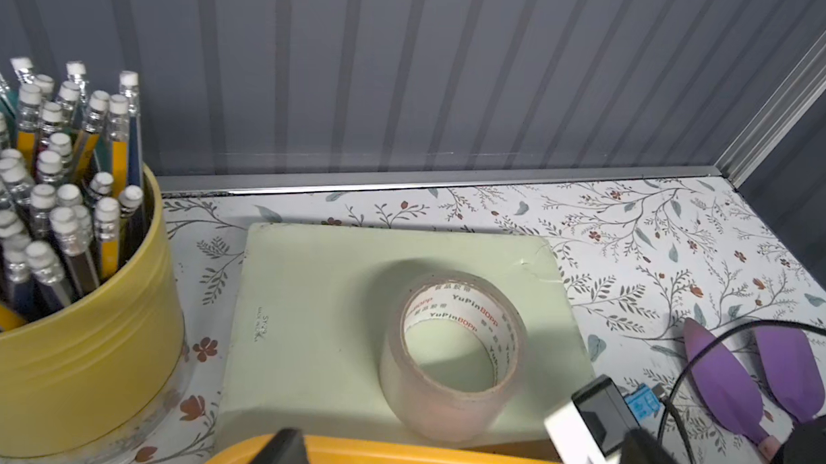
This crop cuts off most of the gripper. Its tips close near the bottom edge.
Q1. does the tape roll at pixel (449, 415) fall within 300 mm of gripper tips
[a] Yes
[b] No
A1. [a]

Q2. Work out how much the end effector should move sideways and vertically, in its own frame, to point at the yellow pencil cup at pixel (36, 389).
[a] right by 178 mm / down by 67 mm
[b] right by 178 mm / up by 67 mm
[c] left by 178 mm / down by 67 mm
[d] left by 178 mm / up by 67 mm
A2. [c]

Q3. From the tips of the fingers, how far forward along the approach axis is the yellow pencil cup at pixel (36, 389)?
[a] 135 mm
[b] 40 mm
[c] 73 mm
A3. [c]

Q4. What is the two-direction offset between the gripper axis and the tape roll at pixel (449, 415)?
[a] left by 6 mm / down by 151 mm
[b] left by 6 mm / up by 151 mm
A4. [a]

